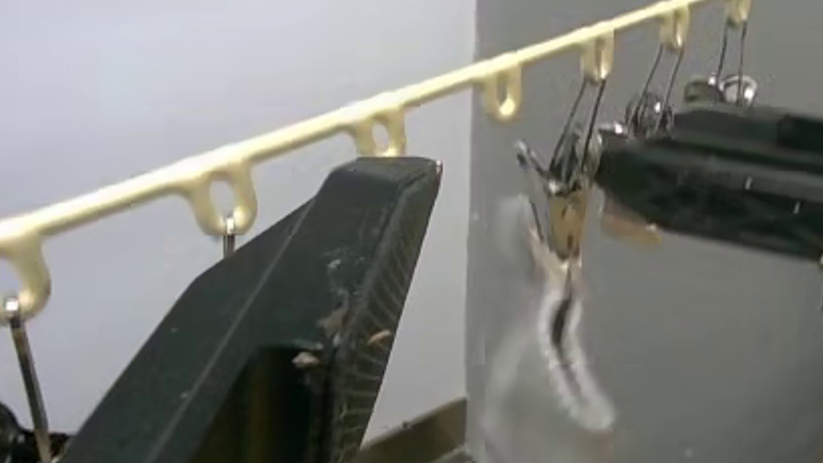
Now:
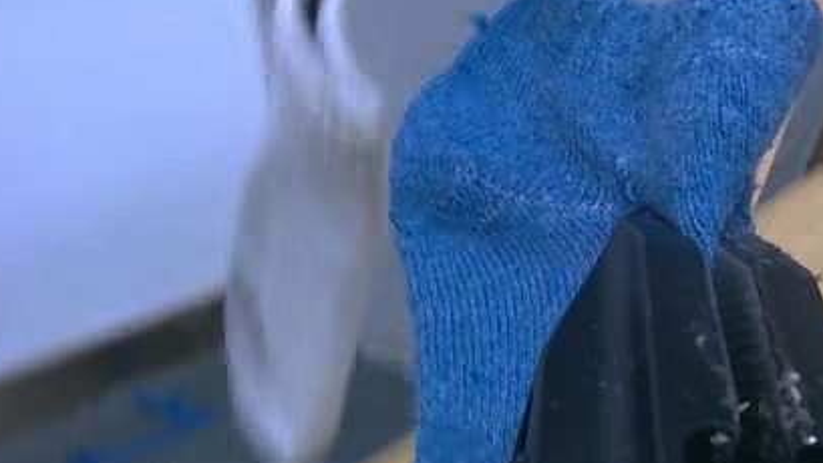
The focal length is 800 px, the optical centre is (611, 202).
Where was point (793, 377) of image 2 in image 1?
on the gripper
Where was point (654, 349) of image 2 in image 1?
on the gripper
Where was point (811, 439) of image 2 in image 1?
on the gripper
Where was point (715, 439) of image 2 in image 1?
on the gripper
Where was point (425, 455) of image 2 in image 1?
on the gripper
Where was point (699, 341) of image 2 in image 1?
on the gripper
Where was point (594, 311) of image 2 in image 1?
on the gripper
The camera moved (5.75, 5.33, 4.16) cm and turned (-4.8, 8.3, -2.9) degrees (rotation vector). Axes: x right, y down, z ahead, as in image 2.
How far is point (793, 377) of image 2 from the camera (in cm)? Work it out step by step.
Match in image 1: it moves with the camera, so can't triangulate
Depth ≈ 6.6 cm
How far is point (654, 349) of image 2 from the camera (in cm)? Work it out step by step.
Match in image 1: it moves with the camera, so can't triangulate
Depth ≈ 6.5 cm
